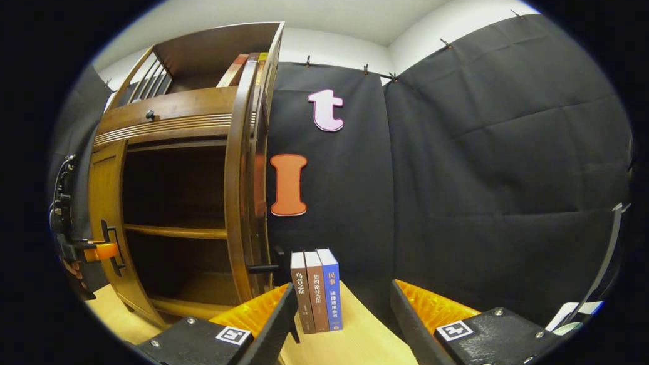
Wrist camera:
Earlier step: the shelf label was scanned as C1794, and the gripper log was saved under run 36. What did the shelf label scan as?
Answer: C1794
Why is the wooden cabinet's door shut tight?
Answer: The cabinet's door isn't shut; it's standing open and the shelves inside can be seen.
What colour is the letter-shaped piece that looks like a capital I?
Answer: The I-shaped piece is orange.
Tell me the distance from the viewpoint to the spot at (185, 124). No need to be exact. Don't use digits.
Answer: thirty-seven centimetres
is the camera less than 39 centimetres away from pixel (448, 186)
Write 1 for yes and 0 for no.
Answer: 0
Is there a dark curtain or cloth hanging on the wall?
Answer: Yes, there is.
